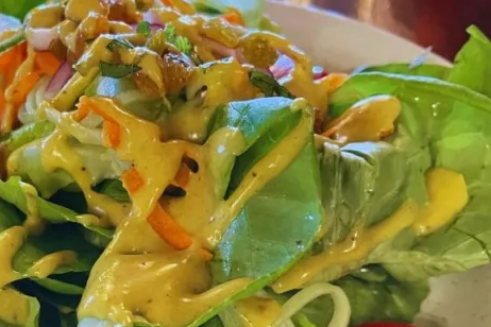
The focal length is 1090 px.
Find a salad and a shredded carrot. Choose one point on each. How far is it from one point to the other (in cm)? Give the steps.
Salad: pixel (138, 213), depth ≈ 25.4 cm
Shredded carrot: pixel (158, 216), depth ≈ 25.5 cm
Offset in the image plane ≈ 0.5 cm
Depth offset = 25.5 − 25.4 = 0.1 cm
Straight-line distance = √(offset in the image plane² + depth offset²) = √(0.5² + 0.1²) = 0.5 cm
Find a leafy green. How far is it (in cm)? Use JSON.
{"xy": [490, 173], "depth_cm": 28.0}
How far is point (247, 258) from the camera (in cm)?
24.7
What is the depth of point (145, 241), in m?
0.255
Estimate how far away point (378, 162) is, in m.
0.262
